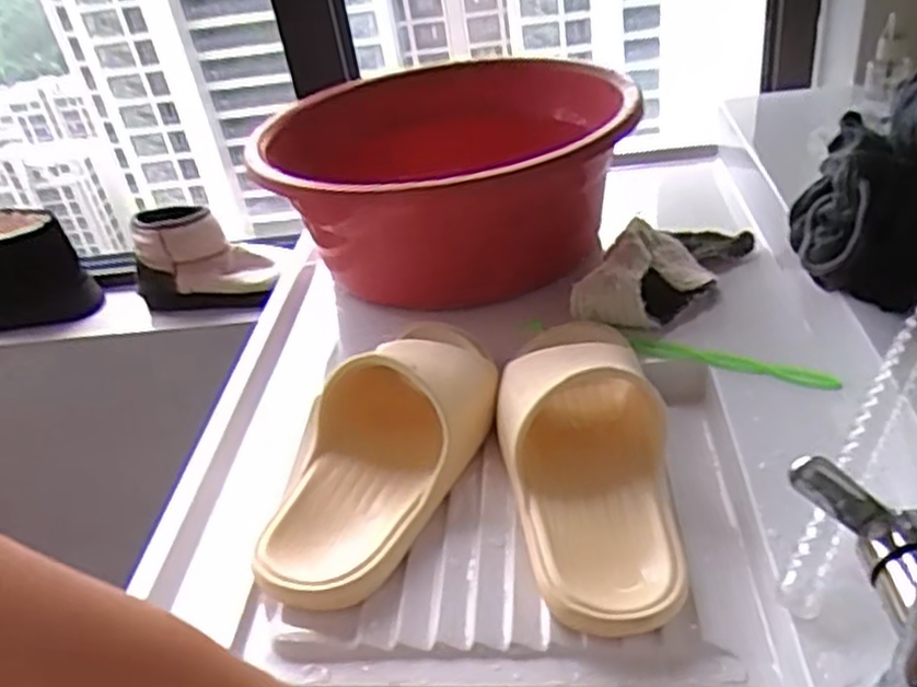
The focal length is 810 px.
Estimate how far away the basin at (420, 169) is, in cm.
76.3
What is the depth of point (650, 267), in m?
0.654
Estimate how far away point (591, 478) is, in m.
0.475
